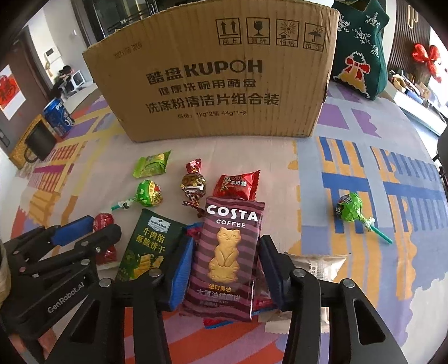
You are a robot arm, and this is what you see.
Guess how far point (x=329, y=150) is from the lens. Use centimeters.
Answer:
17.1 cm.
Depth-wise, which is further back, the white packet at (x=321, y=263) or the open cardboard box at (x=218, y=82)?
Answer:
The open cardboard box.
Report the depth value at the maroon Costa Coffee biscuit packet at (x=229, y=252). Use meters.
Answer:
0.103 m.
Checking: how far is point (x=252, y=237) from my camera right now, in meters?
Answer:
0.110 m.
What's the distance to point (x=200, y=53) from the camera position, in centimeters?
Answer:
11.1 cm.
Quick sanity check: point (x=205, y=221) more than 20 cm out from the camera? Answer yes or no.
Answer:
No.
